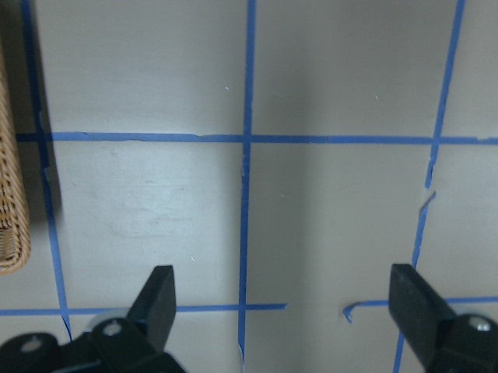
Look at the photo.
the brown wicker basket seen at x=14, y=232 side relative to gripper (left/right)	Left.
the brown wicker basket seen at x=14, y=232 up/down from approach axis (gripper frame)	0.06 m down.
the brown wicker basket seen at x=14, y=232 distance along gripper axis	0.21 m.
